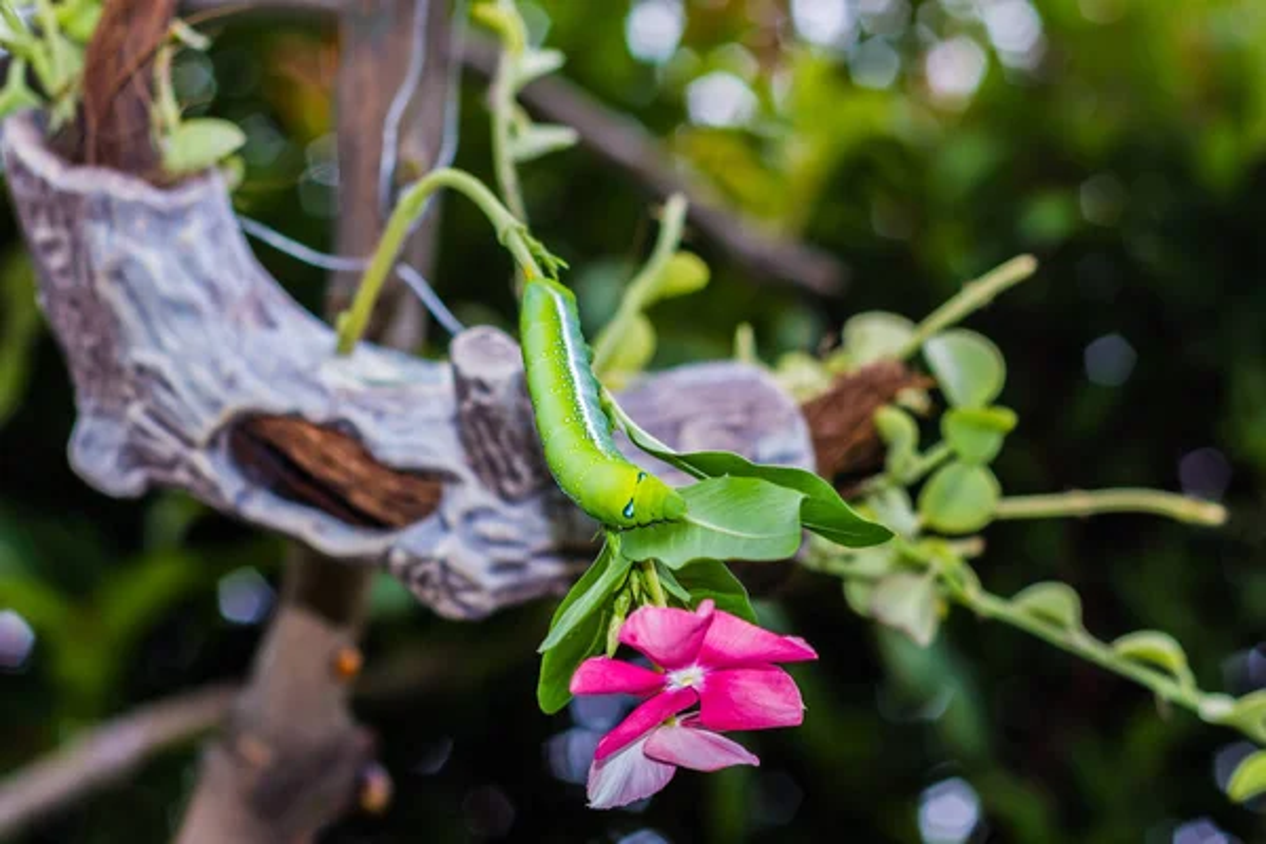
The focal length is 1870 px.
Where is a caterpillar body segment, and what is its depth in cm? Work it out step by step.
Pixel: (581, 418)
Opposite edges: (524, 290), (631, 526)
Span in the image = √((631 - 524)² + (526 - 290)²) = 259 px
Physical span ≈ 4.0 cm
Depth = focal length · physical span / span in the image = 1870 · 4.0 / 259 = 28.9 cm
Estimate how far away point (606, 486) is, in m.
0.277
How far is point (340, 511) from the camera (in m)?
0.433
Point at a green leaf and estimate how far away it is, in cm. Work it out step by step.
Pixel: (788, 477)
Opposite edges: (629, 429), (891, 536)
Span in the image = √((891 - 629)² + (536 - 429)²) = 283 px
Physical span ≈ 4.4 cm
Depth = focal length · physical span / span in the image = 1870 · 4.4 / 283 = 29.1 cm
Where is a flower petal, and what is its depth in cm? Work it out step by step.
Pixel: (697, 750)
Opposite edges: (646, 741), (758, 760)
Span in the image = √((758 - 646)² + (760 - 741)²) = 114 px
Physical span ≈ 1.8 cm
Depth = focal length · physical span / span in the image = 1870 · 1.8 / 114 = 29.5 cm
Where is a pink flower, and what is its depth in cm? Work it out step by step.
Pixel: (697, 676)
Opposite edges: (572, 682), (815, 657)
Span in the image = √((815 - 572)² + (682 - 657)²) = 244 px
Physical span ≈ 3.7 cm
Depth = focal length · physical span / span in the image = 1870 · 3.7 / 244 = 28.4 cm
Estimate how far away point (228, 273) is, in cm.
43.1
